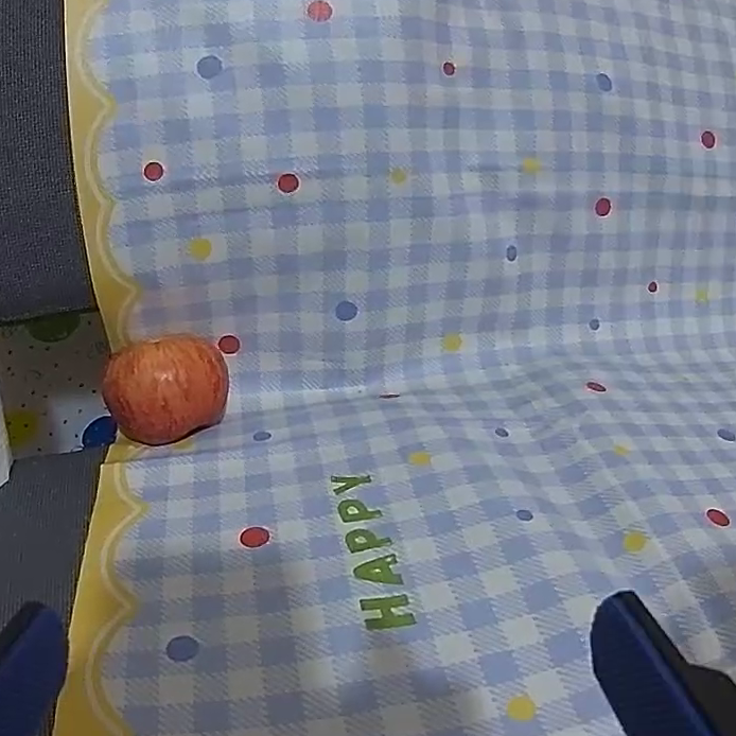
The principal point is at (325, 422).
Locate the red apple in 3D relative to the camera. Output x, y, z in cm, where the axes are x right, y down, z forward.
(-10.3, -2.4, 39.3)
